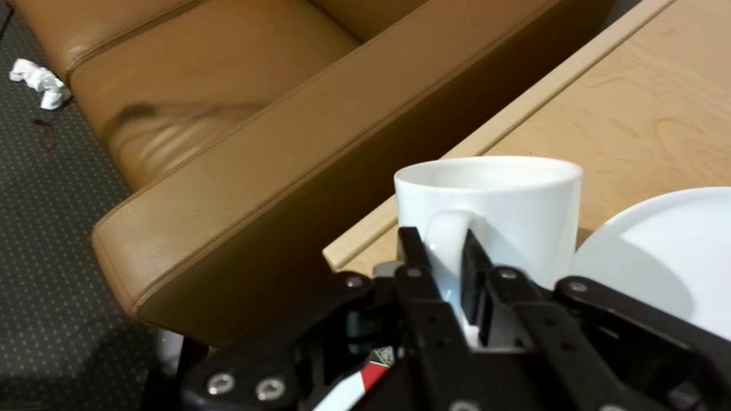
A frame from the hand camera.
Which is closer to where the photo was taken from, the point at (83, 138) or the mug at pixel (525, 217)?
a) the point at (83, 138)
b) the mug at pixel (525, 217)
b
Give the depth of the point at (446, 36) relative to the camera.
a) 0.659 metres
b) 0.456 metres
b
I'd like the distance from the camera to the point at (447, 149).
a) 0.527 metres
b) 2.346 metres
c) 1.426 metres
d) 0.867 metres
a
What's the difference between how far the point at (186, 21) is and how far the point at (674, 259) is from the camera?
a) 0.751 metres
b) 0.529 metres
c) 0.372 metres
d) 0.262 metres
b
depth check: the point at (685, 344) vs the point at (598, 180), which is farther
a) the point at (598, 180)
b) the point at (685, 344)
a
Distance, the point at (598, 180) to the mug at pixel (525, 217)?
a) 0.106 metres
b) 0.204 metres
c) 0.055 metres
b
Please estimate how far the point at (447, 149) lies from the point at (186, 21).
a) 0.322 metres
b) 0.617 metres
b
